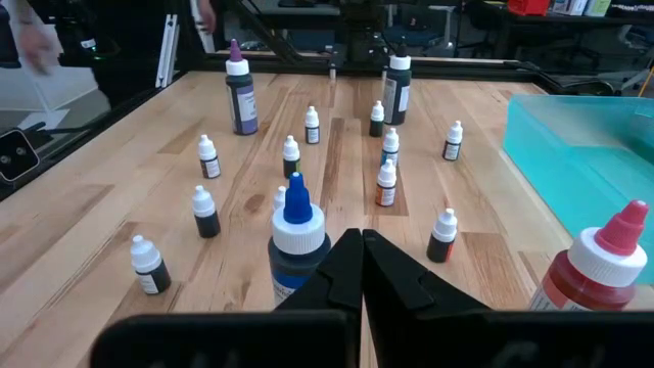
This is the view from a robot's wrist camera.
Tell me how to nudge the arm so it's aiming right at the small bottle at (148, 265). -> left: 140 mm and down: 78 mm
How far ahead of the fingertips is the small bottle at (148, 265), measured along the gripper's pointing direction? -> approximately 102 mm
